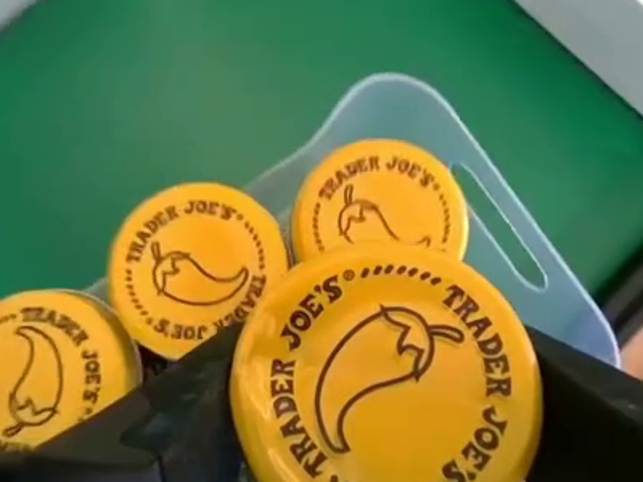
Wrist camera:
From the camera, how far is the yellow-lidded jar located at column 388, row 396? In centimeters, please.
around 7.8 cm
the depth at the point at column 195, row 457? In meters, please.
around 0.060 m
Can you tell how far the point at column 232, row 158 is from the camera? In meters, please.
around 0.260 m
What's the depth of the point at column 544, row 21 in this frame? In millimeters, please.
around 269 mm
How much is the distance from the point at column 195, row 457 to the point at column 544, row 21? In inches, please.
around 11.1 in
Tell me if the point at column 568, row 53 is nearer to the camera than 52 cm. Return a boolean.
true
